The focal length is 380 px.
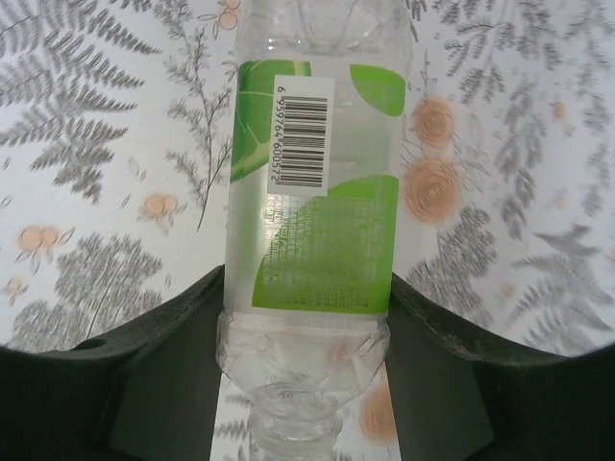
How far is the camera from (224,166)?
20.6 cm

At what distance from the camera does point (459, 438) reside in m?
0.073

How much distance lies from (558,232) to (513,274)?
4.7 centimetres

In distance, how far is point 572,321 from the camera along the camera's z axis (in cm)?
27.9

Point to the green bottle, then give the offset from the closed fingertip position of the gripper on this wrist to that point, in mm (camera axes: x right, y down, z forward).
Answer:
[312,212], offset (3, -24, -42)

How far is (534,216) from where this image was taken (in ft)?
0.857

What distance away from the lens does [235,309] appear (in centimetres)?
10.9

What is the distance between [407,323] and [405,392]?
0.87 inches

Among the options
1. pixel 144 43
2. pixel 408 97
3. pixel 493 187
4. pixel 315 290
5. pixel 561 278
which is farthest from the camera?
pixel 561 278

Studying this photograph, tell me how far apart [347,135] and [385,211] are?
25 millimetres

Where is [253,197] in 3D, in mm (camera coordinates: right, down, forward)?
(-16, -9, 107)

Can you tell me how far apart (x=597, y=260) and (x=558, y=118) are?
111 mm

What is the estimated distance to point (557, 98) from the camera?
257mm

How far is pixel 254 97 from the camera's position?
10.7 centimetres

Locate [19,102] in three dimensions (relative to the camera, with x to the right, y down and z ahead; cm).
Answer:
(-13.9, -6.1, 17.9)

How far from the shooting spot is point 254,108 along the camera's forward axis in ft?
0.350

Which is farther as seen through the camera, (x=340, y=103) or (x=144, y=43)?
(x=144, y=43)

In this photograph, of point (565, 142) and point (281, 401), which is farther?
point (565, 142)
